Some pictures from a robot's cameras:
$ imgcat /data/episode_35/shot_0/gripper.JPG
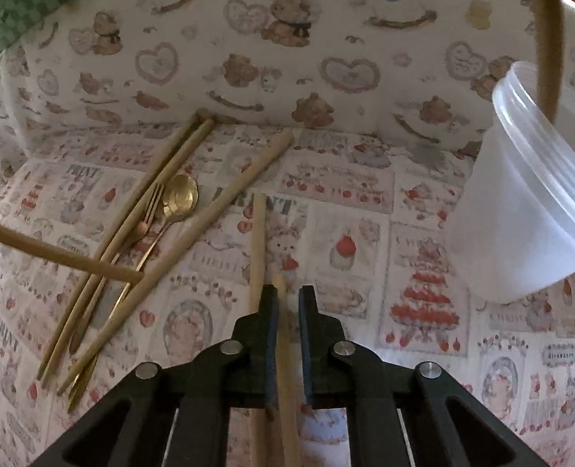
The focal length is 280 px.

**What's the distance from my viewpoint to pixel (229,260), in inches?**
Pixel (229,260) sits about 6.0 in away.

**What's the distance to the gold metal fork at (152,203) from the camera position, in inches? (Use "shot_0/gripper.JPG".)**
Somewhere near 6.6 in.

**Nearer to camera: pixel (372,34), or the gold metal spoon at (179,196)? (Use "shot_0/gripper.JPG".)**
Pixel (372,34) is nearer the lens.

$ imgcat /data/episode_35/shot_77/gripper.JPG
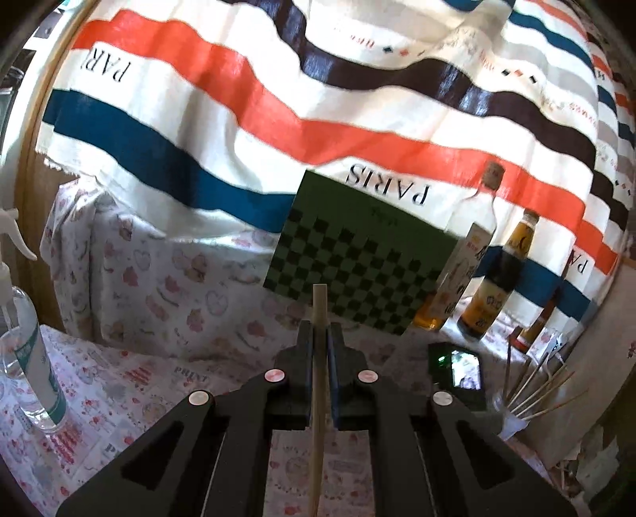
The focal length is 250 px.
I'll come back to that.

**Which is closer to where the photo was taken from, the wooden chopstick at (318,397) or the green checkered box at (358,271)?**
Closer: the wooden chopstick

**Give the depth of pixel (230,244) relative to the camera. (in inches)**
Depth: 12.2 in.

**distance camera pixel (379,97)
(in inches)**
Close to 9.5 in.

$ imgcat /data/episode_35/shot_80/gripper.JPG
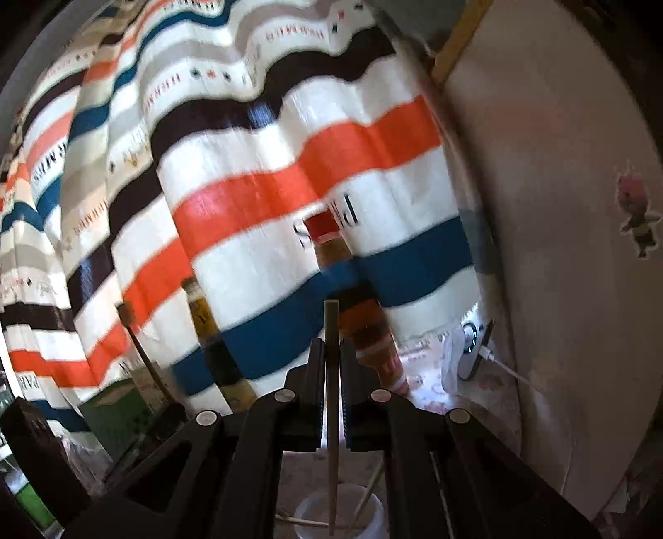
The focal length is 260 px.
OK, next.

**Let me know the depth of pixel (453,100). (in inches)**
I'd say 6.9 in.

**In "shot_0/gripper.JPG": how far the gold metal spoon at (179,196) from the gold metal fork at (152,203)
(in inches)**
They're about 0.8 in apart.

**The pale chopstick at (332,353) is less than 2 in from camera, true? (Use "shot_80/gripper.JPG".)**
nope

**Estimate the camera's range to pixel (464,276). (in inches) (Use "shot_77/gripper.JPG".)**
Looks like 11.4 in.

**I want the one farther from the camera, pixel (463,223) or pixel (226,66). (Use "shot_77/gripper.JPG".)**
Pixel (463,223), by depth.

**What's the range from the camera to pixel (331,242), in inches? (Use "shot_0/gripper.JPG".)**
Estimated at 6.0 in.

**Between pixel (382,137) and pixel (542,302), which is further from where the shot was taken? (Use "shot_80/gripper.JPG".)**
Pixel (382,137), I'd say.

